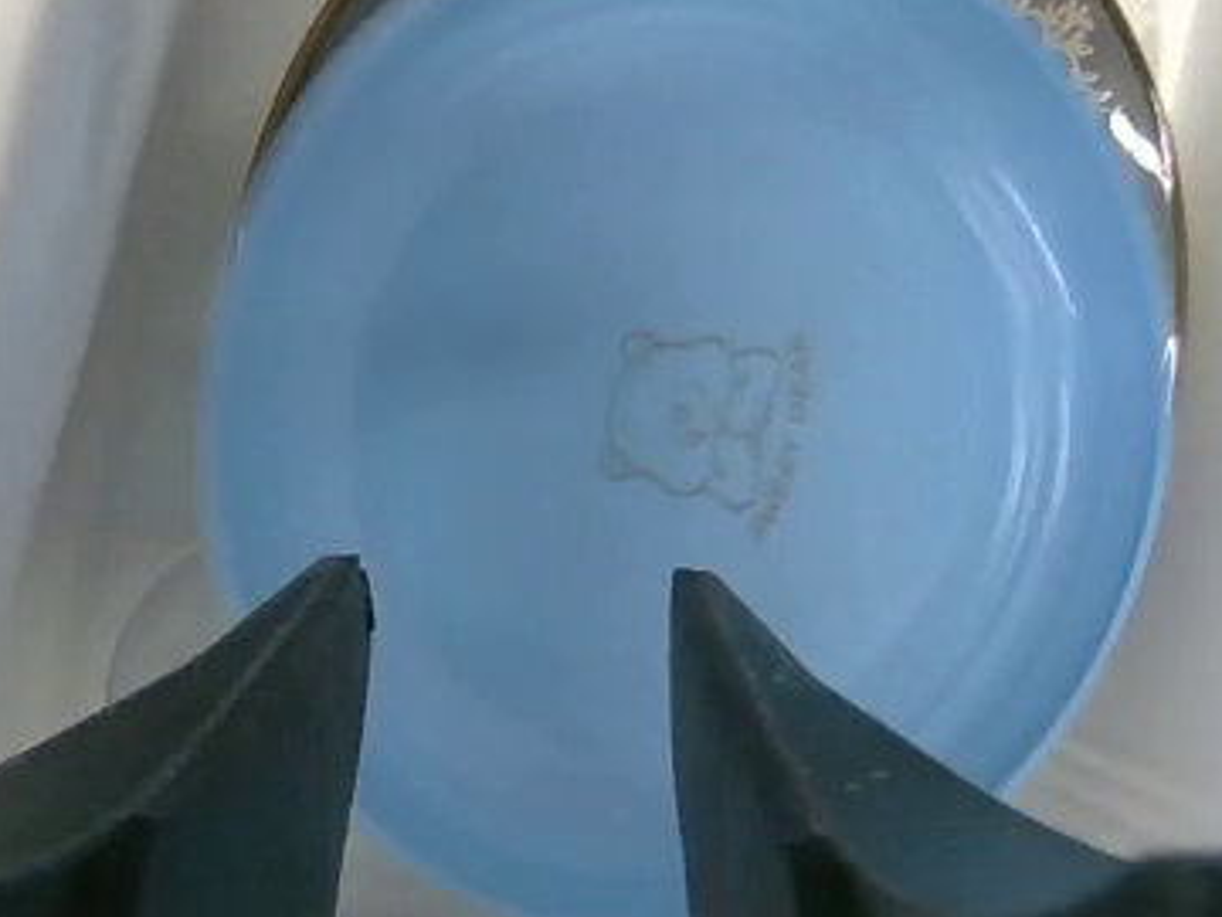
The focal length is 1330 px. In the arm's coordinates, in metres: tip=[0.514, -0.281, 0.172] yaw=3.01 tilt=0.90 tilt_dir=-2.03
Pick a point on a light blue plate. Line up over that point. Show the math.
Light blue plate: pixel (700, 239)
Spot straight below the gripper: (348, 512)
Error right in the picture ≈ 0.066 m
Error up in the picture ≈ 0.050 m
Picture right, in the arm's axes = (cos(yaw), sin(yaw)) = (cos(3.01), sin(3.01)) = (-0.991, 0.131)
Picture up, in the arm's axes = (-sin(yaw), cos(yaw)) = (-0.131, -0.991)
Move = error right × picture right + error up × picture up = 0.066 × (-0.991, 0.131) + 0.050 × (-0.131, -0.991) = (-0.072, -0.041) m
New position = tip + move = (0.514, -0.281) + (-0.072, -0.041) = (0.442, -0.322) m
Distance to move = √((-0.072)² + (-0.041)²) = 0.083 m
Lined up to begin with (within 0.02 m)? 0.083 ≥ 0.02, so no
